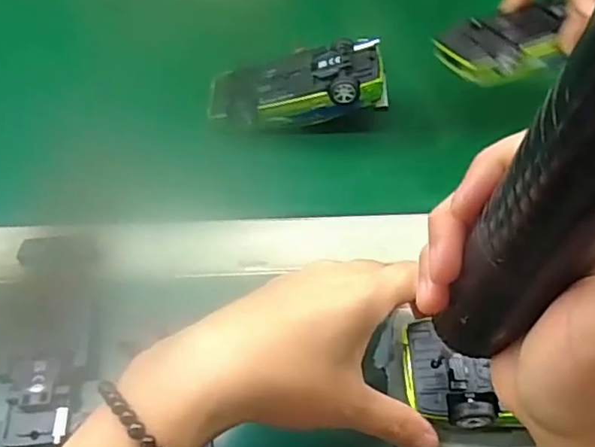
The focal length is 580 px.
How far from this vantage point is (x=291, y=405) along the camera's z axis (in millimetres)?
231

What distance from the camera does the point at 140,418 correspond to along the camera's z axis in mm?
212

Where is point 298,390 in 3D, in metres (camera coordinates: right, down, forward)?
(0.001, 0.067, 0.232)

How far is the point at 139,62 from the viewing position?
2.148ft

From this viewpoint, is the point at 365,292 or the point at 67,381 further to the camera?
the point at 67,381

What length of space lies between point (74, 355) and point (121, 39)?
42.1 cm

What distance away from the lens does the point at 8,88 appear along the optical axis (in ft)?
1.909

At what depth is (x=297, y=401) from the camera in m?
0.232

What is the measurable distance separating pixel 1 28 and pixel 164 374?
0.477m

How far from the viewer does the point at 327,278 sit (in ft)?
0.865

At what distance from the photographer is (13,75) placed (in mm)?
582

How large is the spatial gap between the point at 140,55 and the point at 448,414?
532 millimetres

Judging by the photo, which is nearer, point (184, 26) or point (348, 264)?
point (348, 264)

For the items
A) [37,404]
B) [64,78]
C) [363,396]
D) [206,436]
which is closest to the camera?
[206,436]

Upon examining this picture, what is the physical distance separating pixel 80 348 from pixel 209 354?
0.132 metres

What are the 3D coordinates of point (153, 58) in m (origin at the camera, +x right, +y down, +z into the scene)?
(-0.161, -0.185, 0.662)

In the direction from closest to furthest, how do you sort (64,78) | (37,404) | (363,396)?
(363,396) → (37,404) → (64,78)

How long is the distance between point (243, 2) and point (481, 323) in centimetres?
55.8

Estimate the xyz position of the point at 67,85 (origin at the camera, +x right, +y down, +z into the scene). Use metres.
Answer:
(-0.239, -0.143, 0.617)

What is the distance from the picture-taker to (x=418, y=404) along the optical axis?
0.900 feet

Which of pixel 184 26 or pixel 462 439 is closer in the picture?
pixel 462 439

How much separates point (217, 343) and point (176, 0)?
0.523m

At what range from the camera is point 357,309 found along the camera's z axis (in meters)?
0.251
